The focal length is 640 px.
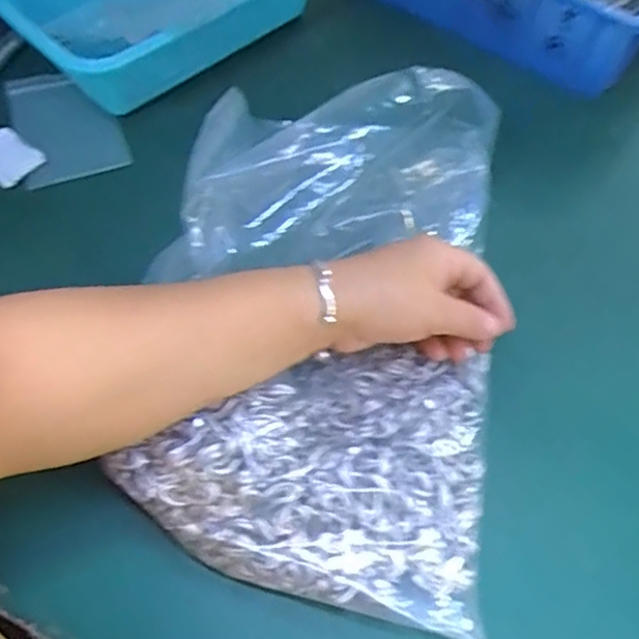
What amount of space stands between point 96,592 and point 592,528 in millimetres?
362

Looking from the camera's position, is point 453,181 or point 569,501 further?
point 569,501

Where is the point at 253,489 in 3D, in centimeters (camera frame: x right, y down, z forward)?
(-3.6, 9.3, 34.9)

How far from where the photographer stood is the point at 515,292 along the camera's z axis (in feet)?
1.48

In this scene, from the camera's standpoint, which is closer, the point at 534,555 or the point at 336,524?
the point at 336,524

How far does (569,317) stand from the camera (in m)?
0.46

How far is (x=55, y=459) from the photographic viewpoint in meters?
0.33

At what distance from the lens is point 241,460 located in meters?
0.35

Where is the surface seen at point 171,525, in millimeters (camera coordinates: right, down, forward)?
(-82, 113, 352)

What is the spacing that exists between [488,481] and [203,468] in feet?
0.81

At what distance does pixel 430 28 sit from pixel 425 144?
0.785 ft

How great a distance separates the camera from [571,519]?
19.49 inches

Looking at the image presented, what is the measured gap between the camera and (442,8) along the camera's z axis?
1.880ft

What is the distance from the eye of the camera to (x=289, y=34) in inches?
24.29

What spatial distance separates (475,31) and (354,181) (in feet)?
0.92

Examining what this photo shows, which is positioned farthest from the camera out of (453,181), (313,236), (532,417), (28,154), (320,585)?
(28,154)

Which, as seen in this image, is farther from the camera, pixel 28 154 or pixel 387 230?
pixel 28 154

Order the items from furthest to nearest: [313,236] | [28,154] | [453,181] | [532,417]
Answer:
[28,154]
[532,417]
[453,181]
[313,236]

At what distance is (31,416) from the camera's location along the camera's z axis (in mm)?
309

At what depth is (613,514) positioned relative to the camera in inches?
19.28

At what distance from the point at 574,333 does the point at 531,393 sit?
53 mm

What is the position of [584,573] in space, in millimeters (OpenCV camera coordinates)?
(206, 197, 495)

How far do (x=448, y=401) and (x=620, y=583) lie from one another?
23.2 cm
